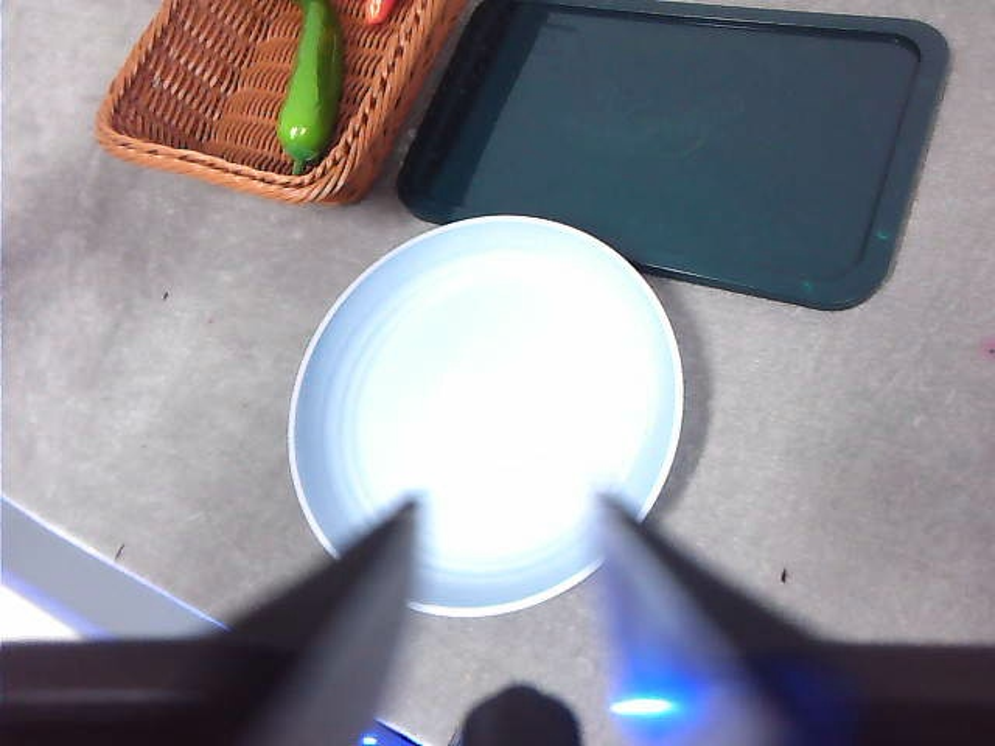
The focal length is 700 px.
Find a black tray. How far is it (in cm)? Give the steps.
Position in the image: (737, 146)
Edge pixels: (447, 74), (915, 175)
Size in pixels = sqrt((915 - 447)**2 + (175 - 74)**2) = 479 px
Physical size ~ 26.7 cm
Distance = focal length * physical size / size in pixels = 700 * 26.7 / 479 = 39.0 cm
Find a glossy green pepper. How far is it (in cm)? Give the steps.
Position in the image: (308, 112)
Edge pixels: (289, 83), (341, 92)
Size in pixels = sqrt((341 - 289)**2 + (92 - 83)**2) = 53 px
Physical size ~ 3.1 cm
Distance = focal length * physical size / size in pixels = 700 * 3.1 / 53 = 40.9 cm
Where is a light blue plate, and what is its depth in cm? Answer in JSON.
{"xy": [492, 376], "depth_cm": 36.6}
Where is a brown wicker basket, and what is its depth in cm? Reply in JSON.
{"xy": [195, 97], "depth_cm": 46.7}
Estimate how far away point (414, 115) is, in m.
0.438
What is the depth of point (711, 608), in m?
0.087
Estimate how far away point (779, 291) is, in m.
0.331
